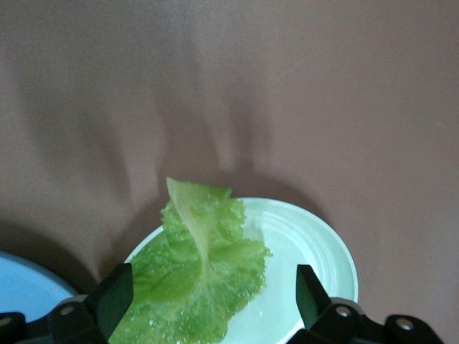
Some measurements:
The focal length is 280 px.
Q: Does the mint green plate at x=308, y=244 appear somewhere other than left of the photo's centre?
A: Yes
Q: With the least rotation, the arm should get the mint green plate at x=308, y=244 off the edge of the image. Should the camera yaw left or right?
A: Left
